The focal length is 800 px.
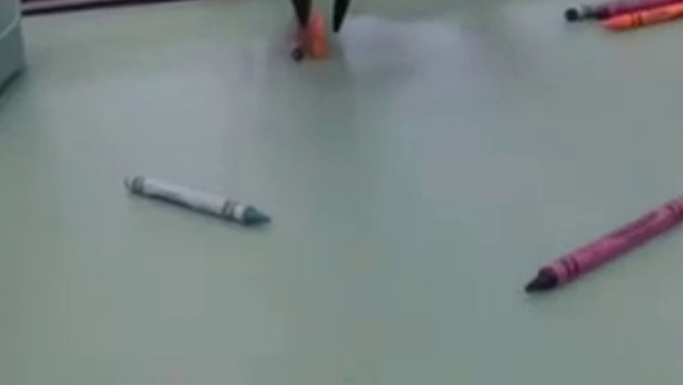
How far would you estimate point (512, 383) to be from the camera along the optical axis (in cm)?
28.8

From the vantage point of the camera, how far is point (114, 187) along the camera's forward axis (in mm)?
427

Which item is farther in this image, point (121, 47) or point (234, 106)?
point (121, 47)

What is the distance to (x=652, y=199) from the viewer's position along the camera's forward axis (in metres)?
0.398

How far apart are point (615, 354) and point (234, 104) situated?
0.945 ft

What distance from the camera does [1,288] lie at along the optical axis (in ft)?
1.142

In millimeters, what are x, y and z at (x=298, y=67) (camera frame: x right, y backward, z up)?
(-32, -556, 83)

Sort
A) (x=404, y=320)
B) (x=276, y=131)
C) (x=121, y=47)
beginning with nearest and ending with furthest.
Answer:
(x=404, y=320), (x=276, y=131), (x=121, y=47)

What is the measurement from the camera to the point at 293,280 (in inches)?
13.77

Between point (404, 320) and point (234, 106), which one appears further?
point (234, 106)

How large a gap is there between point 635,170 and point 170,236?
0.228 metres

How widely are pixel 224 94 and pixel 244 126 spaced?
0.052 m

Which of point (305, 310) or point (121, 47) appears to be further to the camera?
point (121, 47)

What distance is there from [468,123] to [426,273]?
14.3 cm

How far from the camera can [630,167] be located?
16.61 inches

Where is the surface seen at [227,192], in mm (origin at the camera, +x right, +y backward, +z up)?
(-61, -416, 0)

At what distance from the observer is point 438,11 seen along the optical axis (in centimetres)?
63.7

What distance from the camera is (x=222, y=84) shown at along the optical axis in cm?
53.8

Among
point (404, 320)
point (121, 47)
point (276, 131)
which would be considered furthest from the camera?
point (121, 47)

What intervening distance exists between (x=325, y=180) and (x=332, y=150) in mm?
31

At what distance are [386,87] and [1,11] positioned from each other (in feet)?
0.965

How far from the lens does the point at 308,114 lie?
0.492 m

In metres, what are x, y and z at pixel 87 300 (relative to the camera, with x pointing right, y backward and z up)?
(-0.113, -0.339, -0.047)
